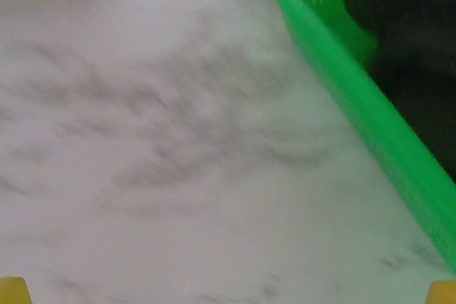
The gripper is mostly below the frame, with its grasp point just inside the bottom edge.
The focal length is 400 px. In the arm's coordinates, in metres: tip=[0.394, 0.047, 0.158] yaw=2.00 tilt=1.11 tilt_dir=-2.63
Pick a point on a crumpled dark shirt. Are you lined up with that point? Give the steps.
Crumpled dark shirt: pixel (449, 31)
Spot straight below the gripper: below the image
Error right in the image ≈ 0.131 m
Error up in the image ≈ 0.188 m
Image right, in the arm's axes = (cos(yaw), sin(yaw)) = (cos(2.00), sin(2.00)) = (-0.416, 0.909)
Image up, in the arm's axes = (-sin(yaw), cos(yaw)) = (-0.909, -0.416)
Move = error right * image right + error up * image up = 0.131 * (-0.416, 0.909) + 0.188 * (-0.909, -0.416) = (-0.225, 0.041) m
New position = tip + move = (0.394, 0.047) + (-0.225, 0.041) = (0.169, 0.088) m
Length of the move = sqrt((-0.225)^2 + 0.041^2) = 0.229 m
Lined up (within 0.02 m)? 0.229 >= 0.02, so no
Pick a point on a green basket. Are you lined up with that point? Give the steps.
Green basket: pixel (357, 112)
Spot straight below the gripper: below the image
Error right in the image ≈ 0.056 m
Error up in the image ≈ 0.108 m
Image right, in the arm's axes = (cos(yaw), sin(yaw)) = (cos(2.00), sin(2.00)) = (-0.416, 0.909)
Image up, in the arm's axes = (-sin(yaw), cos(yaw)) = (-0.909, -0.416)
Move = error right * image right + error up * image up = 0.056 * (-0.416, 0.909) + 0.108 * (-0.909, -0.416) = (-0.121, 0.006) m
New position = tip + move = (0.394, 0.047) + (-0.121, 0.006) = (0.273, 0.053) m
Length of the move = sqrt((-0.121)^2 + 0.006^2) = 0.121 m
Lined up (within 0.02 m)? 0.121 >= 0.02, so no
